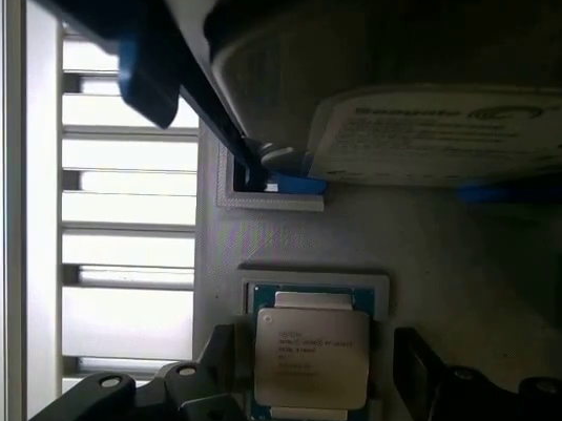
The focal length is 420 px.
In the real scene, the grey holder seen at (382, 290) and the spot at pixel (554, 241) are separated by 71 mm, point to point.
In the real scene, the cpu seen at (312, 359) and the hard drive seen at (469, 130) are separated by 112 mm, point to point.
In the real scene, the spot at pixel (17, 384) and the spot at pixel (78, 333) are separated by 36 mm, point to point.
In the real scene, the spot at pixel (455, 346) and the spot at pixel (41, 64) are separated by 206 mm, point to point.
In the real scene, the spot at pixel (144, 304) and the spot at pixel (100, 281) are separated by 22 mm, point to point.
